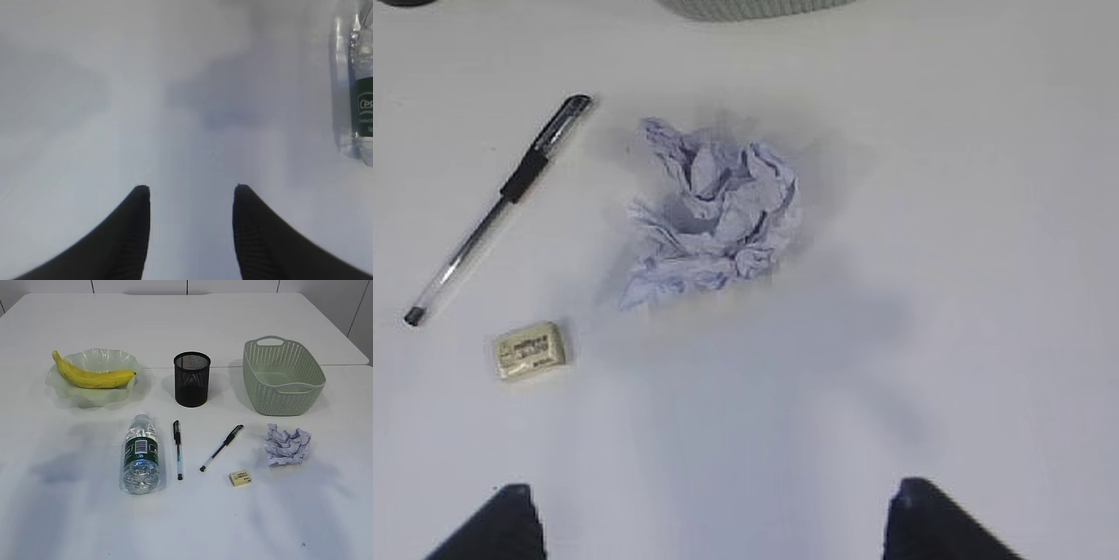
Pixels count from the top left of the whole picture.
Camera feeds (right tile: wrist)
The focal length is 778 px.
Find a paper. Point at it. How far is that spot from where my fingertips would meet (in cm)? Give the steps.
Where the fingertips would meet: pixel (706, 504), depth ~ 12.1 cm
Paper: pixel (712, 212), depth ~ 37.0 cm
Forward = object depth - fingertip depth = 37.0 - 12.1 = 24.9 cm
Right of the fingertips ~ 0.0 cm
Down from the fingertips ~ -8.6 cm
Total distance = sqrt(forward**2 + right**2 + down**2) = sqrt(24.9**2 + 0.0**2 + (-8.6)**2) = 26.3 cm
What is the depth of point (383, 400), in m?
0.412
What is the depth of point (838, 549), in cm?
35.4
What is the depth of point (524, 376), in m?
0.393
